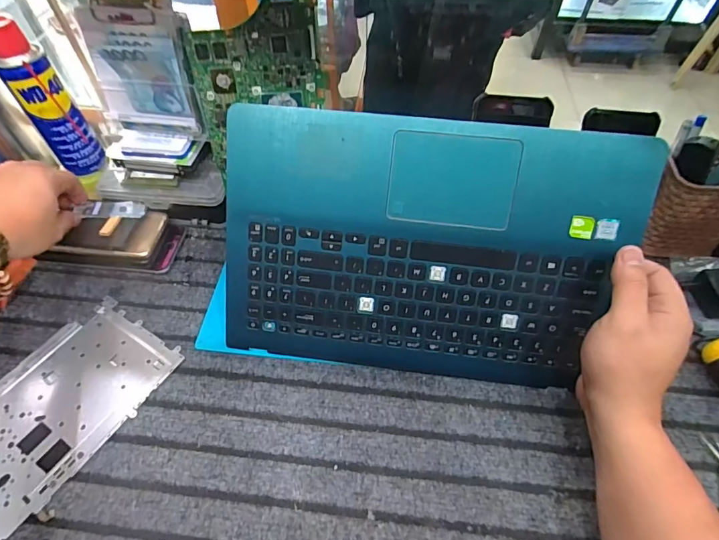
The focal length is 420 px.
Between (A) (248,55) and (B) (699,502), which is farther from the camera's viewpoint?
(A) (248,55)

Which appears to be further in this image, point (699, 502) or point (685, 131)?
point (685, 131)

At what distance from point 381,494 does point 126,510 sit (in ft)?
0.702

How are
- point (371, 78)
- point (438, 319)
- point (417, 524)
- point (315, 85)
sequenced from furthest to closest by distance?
point (371, 78)
point (315, 85)
point (438, 319)
point (417, 524)

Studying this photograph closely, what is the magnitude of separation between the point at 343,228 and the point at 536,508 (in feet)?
0.944

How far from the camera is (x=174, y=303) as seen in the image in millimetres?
470

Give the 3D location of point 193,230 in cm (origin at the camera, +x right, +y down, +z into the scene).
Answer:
(-21.1, -5.0, 53.9)

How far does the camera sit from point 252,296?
0.408 m

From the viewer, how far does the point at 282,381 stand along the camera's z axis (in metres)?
0.416

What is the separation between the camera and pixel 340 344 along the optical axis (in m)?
0.412

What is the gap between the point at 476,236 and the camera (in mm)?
374

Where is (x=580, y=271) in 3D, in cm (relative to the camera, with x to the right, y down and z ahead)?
(19.1, 0.1, 37.0)

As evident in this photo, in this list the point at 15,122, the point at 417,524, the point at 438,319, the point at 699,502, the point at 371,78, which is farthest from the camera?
the point at 371,78

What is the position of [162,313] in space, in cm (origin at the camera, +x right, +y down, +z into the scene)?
(-21.6, 4.8, 46.1)

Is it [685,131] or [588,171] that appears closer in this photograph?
[588,171]

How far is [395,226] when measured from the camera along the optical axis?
0.377 meters

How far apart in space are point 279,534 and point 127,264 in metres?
0.333

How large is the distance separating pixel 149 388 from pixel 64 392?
8.3cm

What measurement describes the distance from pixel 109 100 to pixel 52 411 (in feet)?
1.103

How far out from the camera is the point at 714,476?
363 mm

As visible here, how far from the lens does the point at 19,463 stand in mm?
365

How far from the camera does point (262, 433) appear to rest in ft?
1.260

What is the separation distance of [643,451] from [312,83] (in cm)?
43.7
